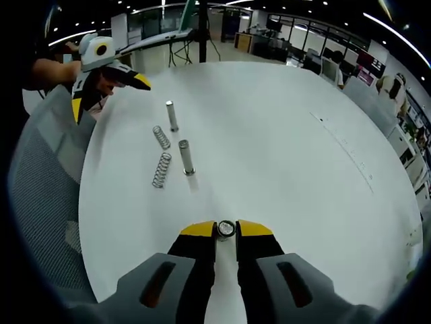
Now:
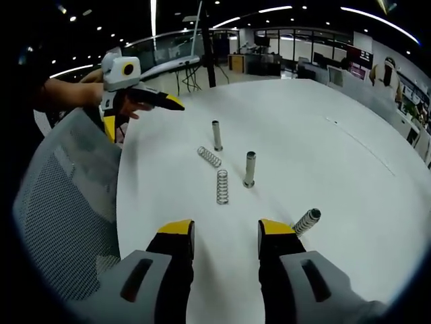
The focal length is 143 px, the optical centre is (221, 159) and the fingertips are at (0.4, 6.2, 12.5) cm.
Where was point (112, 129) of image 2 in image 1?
[77, 111]
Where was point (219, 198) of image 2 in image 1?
[155, 181]
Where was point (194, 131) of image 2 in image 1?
[161, 109]
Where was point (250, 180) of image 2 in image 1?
[190, 168]
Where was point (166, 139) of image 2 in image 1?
[136, 115]
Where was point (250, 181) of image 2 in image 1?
[190, 169]
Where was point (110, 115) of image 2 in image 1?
[78, 98]
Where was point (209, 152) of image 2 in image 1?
[162, 132]
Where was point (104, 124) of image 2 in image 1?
[72, 106]
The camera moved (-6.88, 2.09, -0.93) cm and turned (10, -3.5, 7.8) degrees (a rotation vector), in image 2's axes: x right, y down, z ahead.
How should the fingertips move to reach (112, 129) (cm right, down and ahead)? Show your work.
Match in image 1: (77, 111)
Lens distortion: too large to triangulate
Estimated depth ≈ 15.8 cm
Right of the camera ≈ -15.5 cm
Down from the camera ≈ -4.4 cm
From the fingertips = (right, down, depth) − fingertips = (-15.5, -4.4, 15.8) − (0.4, 6.2, 12.5) = (-15.9, -10.6, 3.3) cm
Between the fingers? no
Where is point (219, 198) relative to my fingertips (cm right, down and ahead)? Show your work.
Match in image 1: (155, 181)
Lens distortion: too large to triangulate
Estimated depth ≈ 19.2 cm
Right of the camera = (x − centre x) × depth ÷ focal length = (219 − 221) × 19.2 ÷ 143 = -0.3 cm
Down from the camera = (y − centre y) × depth ÷ focal length = (198 − 159) × 19.2 ÷ 143 = 5.2 cm
From the fingertips = (right, down, depth) − fingertips = (-0.3, 5.2, 19.2) − (0.4, 6.2, 12.5) = (-0.7, -1.0, 6.7) cm
Between the fingers? no
